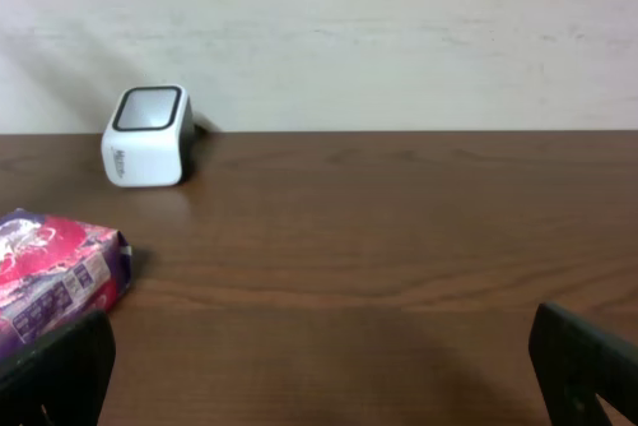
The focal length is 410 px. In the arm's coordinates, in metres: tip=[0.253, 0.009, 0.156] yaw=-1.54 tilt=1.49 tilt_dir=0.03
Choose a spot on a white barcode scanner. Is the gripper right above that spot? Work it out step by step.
White barcode scanner: at (148, 138)
Going straight down, the gripper lands: below the image
Error right in the image ≈ -0.192 m
Error up in the image ≈ 0.360 m
Image right, in the arm's axes = (cos(yaw), sin(yaw)) = (cos(-1.54), sin(-1.54)) = (0.031, -1.000)
Image up, in the arm's axes = (-sin(yaw), cos(yaw)) = (1.000, 0.031)
Move = error right · image right + error up · image up = -0.192 · (0.031, -1.000) + 0.360 · (1.000, 0.031) = (0.354, 0.203) m
Goal = tip + move = (0.253, 0.009) + (0.354, 0.203) = (0.607, 0.212) m
Distance to move = √(0.354² + 0.203²) = 0.408 m
Lined up (within 0.02 m)? 0.408 ≥ 0.02, so no
